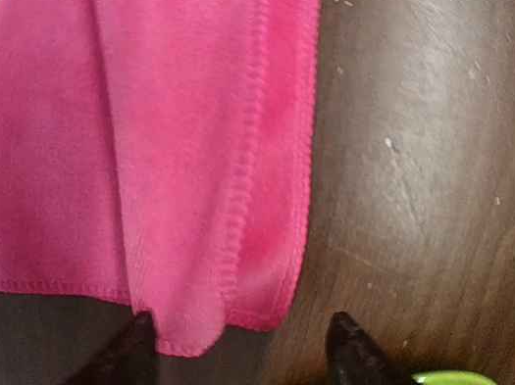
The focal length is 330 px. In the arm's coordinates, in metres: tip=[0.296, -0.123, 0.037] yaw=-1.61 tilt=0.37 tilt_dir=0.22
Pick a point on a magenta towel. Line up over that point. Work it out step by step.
Magenta towel: at (150, 71)
Where the gripper would land: (248, 296)
Error right in the image ≈ -0.033 m
Error up in the image ≈ 0.082 m
Image right, in the arm's axes = (cos(yaw), sin(yaw)) = (cos(-1.61), sin(-1.61)) = (-0.039, -0.999)
Image up, in the arm's axes = (-sin(yaw), cos(yaw)) = (0.999, -0.039)
Move = error right × image right + error up × image up = -0.033 × (-0.039, -0.999) + 0.082 × (0.999, -0.039) = (0.083, 0.030) m
New position = tip + move = (0.296, -0.123) + (0.083, 0.030) = (0.379, -0.093) m
Length of the move = √(0.083² + 0.030²) = 0.088 m
Lined up already (within 0.02 m)? 0.088 ≥ 0.02, so no
